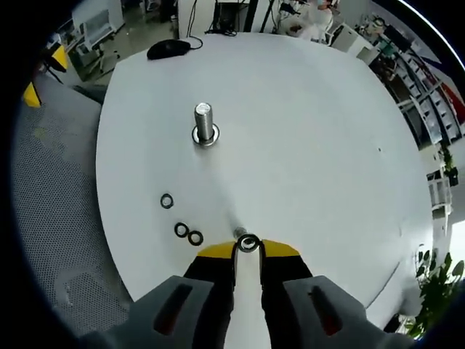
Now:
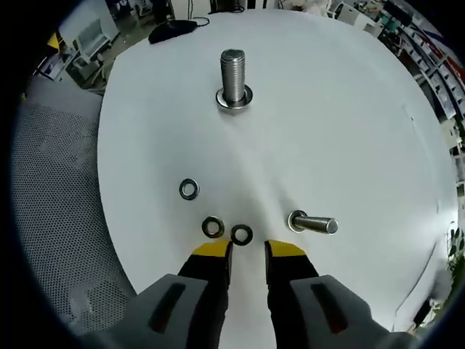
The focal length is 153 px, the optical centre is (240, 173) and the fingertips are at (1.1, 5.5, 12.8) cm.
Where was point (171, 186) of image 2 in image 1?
[153, 198]
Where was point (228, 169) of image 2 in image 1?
[196, 189]
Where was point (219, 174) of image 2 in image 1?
[189, 192]
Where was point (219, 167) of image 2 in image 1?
[190, 187]
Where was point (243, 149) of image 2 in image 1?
[209, 176]
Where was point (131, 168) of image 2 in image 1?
[123, 180]
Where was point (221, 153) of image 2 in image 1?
[192, 177]
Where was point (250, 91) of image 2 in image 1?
[219, 130]
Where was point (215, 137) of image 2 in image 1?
[188, 165]
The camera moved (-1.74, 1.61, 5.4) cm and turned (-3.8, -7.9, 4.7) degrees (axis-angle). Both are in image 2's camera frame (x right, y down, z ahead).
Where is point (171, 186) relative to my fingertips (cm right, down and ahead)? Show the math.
Same point in image 1: (153, 198)
Lens distortion: too large to triangulate
Depth by eye ≈ 13.9 cm
Right of the camera ≈ -6.8 cm
Down from the camera ≈ 1.3 cm
Offset = (right, down, depth) - fingertips = (-6.8, 1.3, 13.9) - (1.1, 5.5, 12.8) = (-7.9, -4.2, 1.1) cm
Between the fingers? no
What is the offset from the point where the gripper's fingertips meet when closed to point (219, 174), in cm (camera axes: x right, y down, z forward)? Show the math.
Same point in image 1: (189, 192)
Lens distortion: too large to triangulate
Depth by eye ≈ 14.2 cm
Right of the camera = (x - centre x) * depth / focal length = (219 - 240) * 14.2 / 153 = -1.9 cm
Down from the camera = (y - centre y) * depth / focal length = (174 - 173) * 14.2 / 153 = 0.1 cm
Offset = (right, down, depth) - fingertips = (-1.9, 0.1, 14.2) - (1.1, 5.5, 12.8) = (-3.0, -5.4, 1.4) cm
Between the fingers? no
